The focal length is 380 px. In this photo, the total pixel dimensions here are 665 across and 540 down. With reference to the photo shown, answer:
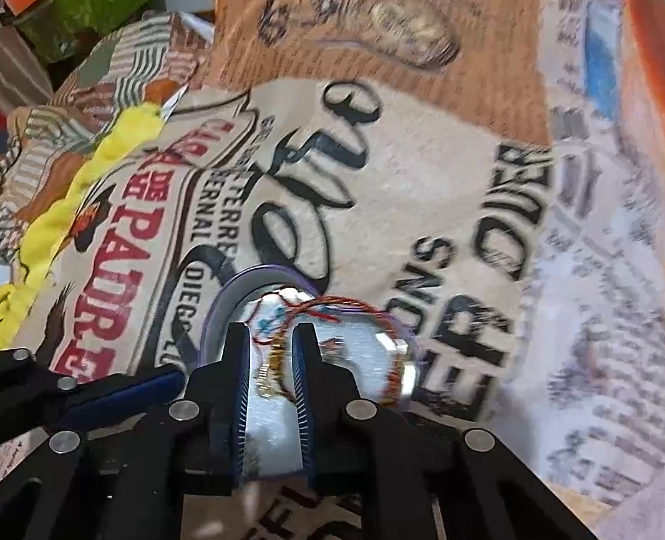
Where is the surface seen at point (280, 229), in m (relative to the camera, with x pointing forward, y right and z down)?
(0.214, -0.029, -0.022)

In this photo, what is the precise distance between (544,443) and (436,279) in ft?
0.334

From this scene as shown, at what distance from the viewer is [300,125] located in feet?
0.903

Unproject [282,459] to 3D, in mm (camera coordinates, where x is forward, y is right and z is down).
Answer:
(149, -18, 81)

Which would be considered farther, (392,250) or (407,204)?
(407,204)

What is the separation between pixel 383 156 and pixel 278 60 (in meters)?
0.156

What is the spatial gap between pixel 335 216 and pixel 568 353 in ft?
0.498

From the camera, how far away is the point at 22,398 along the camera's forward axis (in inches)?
3.91

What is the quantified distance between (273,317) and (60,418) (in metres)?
0.106

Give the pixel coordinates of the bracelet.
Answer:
(277,360)

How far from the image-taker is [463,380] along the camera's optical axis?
0.612ft

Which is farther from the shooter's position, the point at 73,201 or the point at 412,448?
the point at 73,201

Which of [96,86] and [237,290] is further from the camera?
[96,86]

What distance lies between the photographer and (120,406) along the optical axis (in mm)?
123

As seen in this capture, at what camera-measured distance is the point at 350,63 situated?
0.287 meters

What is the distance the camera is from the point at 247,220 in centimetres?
21.6

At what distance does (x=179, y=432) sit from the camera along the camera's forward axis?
70 mm

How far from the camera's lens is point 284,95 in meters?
0.299
